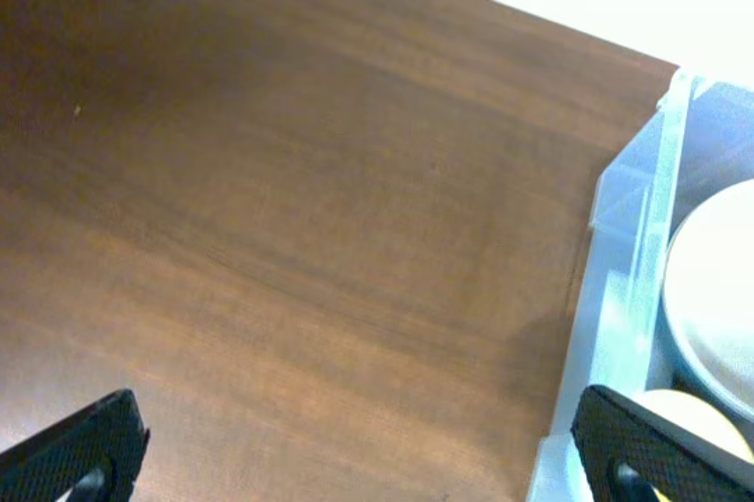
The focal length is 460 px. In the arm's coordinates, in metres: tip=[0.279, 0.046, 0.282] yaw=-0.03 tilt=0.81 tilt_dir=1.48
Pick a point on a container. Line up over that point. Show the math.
Container: at (723, 137)
Spot straight below the gripper: (337, 414)
Offset right in the image: about 0.315 m
Offset up in the image: about 0.221 m
Image right, in the arm's axes = (cos(yaw), sin(yaw)) = (cos(-0.03), sin(-0.03)) = (1.000, -0.030)
Image up, in the arm's axes = (-sin(yaw), cos(yaw)) = (0.030, 1.000)
Move = offset right * image right + offset up * image up = 0.315 * (1.000, -0.030) + 0.221 * (0.030, 1.000) = (0.322, 0.212) m
Target = tip + move = (0.279, 0.046) + (0.322, 0.212) = (0.601, 0.258) m
Distance to move = sqrt(0.322^2 + 0.212^2) = 0.386 m
Lined up before moving (within 0.02 m)? 0.386 >= 0.02, so no
